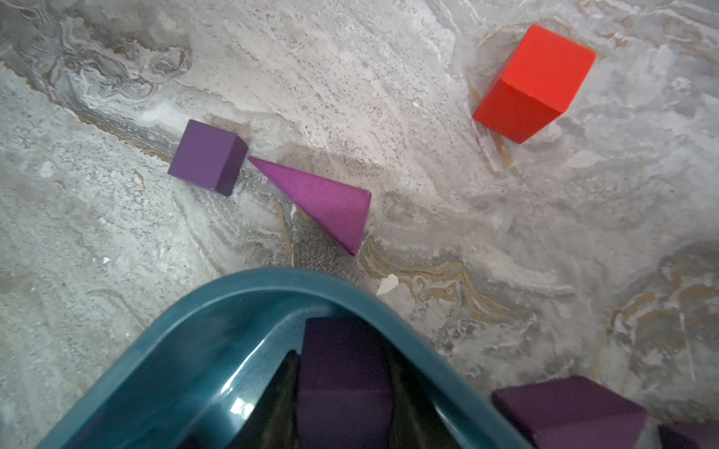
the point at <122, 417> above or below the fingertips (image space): Below.
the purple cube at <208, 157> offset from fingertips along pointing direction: 6.7 cm.
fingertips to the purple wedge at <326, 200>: Left by 1.0 cm, then up by 4.2 cm, then forward by 5.1 cm.
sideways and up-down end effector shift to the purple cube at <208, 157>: Left by 7.2 cm, then up by 5.7 cm.
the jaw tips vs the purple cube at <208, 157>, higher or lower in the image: Lower.
